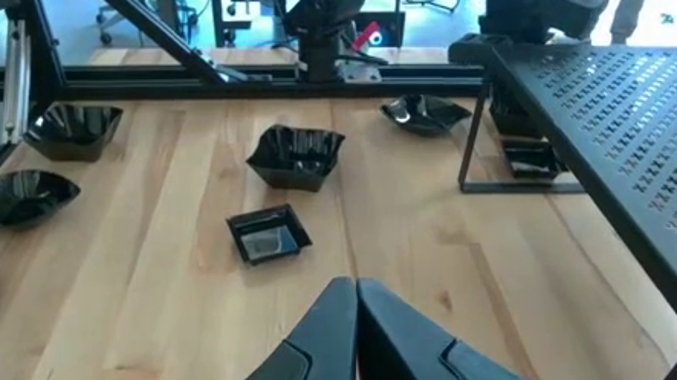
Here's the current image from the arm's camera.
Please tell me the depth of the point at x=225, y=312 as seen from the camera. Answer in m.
Somewhere near 0.381 metres.
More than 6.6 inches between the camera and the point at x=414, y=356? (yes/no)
no
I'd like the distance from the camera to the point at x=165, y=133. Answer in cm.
About 60.3 centimetres from the camera.
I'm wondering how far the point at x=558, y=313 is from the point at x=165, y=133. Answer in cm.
Estimated: 46.7 centimetres.
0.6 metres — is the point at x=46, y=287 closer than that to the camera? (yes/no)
yes
